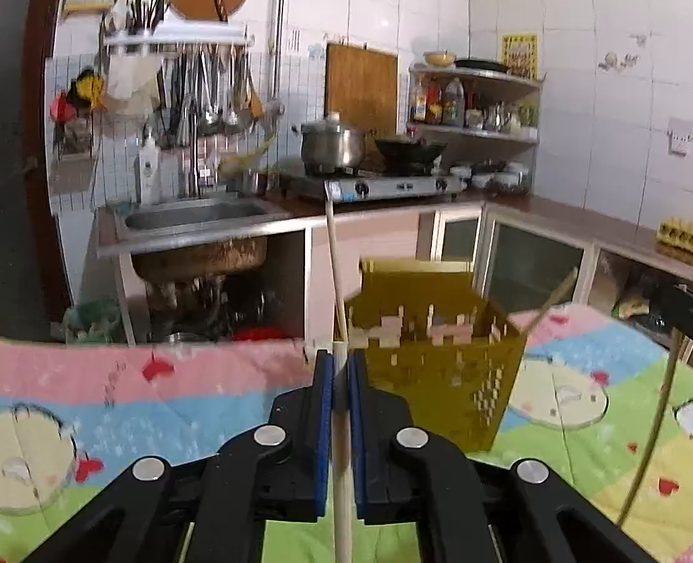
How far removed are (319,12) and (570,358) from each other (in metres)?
1.751

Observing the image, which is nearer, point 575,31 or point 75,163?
point 75,163

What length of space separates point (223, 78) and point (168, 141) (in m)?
0.334

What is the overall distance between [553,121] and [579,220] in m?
0.704

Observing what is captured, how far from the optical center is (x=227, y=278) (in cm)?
155.3

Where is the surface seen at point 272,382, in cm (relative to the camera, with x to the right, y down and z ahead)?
(-8.1, 11.2, 41.4)

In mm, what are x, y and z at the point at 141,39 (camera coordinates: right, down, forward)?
(-731, -856, 1044)

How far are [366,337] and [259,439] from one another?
28.4 cm

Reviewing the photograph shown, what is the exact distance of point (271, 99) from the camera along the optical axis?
149.2 cm

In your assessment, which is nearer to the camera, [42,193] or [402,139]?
[42,193]

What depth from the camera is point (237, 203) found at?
1.330 metres

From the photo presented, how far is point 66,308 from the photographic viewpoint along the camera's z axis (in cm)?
129.9

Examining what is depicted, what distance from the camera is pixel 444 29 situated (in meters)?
1.938

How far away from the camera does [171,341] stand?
48.68 inches

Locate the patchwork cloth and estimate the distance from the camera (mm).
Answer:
[26,401], 310 mm

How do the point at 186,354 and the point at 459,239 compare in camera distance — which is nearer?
the point at 186,354

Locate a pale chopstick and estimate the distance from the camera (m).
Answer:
(343, 495), 0.103 m

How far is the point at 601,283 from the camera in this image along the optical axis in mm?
1334

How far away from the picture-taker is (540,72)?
1772 millimetres
